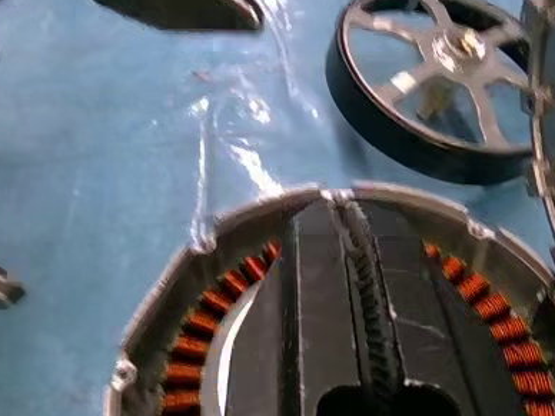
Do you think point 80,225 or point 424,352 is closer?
point 424,352

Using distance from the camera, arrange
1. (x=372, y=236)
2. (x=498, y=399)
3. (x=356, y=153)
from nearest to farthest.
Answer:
(x=498, y=399) < (x=372, y=236) < (x=356, y=153)

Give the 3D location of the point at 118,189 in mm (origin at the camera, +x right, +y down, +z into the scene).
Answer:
(-54, -6, 193)

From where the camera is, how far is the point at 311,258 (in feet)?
0.25

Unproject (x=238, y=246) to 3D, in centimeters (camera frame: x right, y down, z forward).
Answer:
(-1.0, 1.0, 13.9)

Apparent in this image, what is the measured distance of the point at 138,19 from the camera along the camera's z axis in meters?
0.14

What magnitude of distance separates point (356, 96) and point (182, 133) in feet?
0.23

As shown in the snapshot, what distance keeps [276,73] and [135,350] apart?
14.4 centimetres

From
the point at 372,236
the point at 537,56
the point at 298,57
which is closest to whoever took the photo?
the point at 372,236

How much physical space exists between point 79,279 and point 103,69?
0.11m

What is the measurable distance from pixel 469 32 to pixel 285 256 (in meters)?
0.14

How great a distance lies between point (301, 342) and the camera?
64 mm

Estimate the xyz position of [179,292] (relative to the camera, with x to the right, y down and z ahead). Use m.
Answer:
(-0.022, 0.019, 0.130)

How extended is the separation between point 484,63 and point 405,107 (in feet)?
0.11

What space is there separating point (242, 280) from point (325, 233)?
0.185ft

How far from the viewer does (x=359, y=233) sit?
84 millimetres

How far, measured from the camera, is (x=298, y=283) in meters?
0.07

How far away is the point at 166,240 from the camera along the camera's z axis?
6.99 inches

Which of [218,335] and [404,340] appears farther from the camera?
[218,335]

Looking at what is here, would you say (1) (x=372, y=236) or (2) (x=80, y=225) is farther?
(2) (x=80, y=225)

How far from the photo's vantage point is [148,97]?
0.736 feet

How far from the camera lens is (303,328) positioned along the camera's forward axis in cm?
6.5

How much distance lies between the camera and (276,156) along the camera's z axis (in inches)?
7.88
